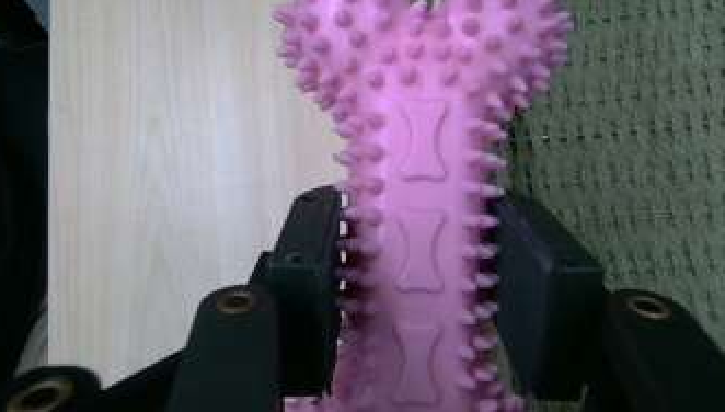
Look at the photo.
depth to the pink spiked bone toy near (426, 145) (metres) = 0.076
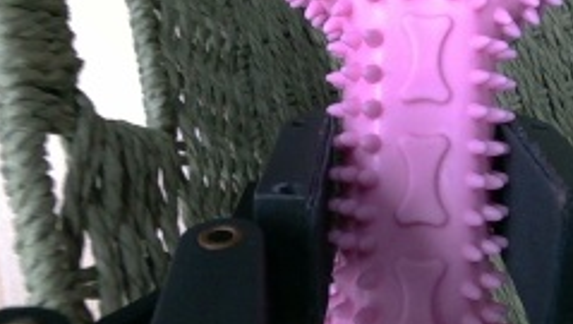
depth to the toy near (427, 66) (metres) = 0.073
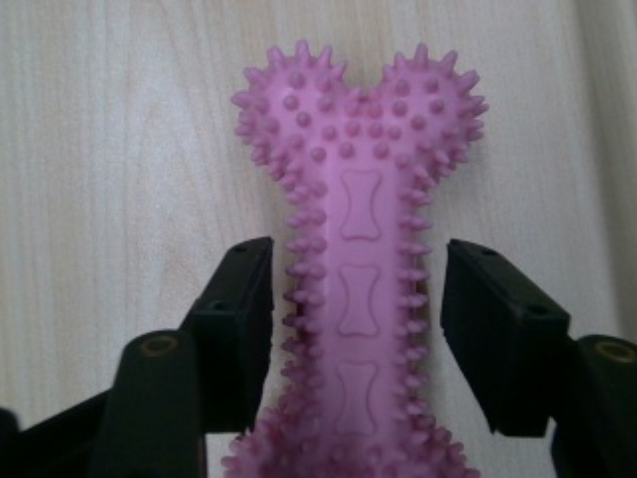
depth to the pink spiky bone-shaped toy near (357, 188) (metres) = 0.080
